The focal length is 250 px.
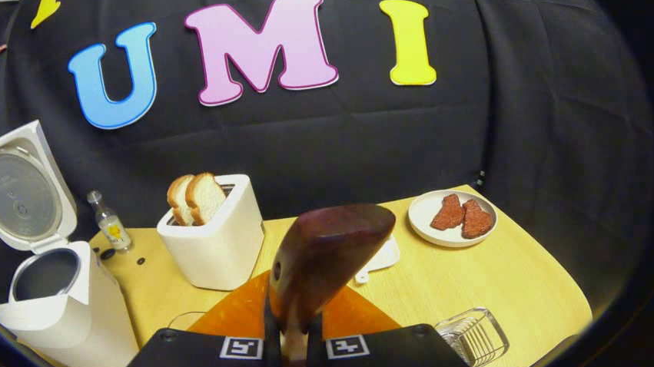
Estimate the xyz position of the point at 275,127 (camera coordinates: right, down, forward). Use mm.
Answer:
(-126, -159, 583)

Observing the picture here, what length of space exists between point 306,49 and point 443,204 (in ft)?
1.743

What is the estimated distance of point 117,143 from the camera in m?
0.494

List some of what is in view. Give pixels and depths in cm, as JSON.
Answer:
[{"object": "wooden spoon", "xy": [327, 249], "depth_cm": 6.5}]

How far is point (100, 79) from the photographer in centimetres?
38.9

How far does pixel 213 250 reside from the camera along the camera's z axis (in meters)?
0.325

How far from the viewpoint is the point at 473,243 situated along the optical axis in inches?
15.56

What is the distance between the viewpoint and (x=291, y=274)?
7.1cm

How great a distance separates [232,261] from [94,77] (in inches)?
26.62

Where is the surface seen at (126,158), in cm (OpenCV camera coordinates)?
(-56.6, -6.9, 52.2)

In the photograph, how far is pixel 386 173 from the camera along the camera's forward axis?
2.308ft

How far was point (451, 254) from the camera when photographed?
1.315 feet

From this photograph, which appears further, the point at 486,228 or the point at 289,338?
the point at 486,228

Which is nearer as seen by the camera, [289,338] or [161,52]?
[289,338]

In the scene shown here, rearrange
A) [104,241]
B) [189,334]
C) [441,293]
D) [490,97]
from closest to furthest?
[189,334], [441,293], [104,241], [490,97]

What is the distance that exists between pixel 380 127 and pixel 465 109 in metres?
0.328

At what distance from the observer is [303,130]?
60.1cm

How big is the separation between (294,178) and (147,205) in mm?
466
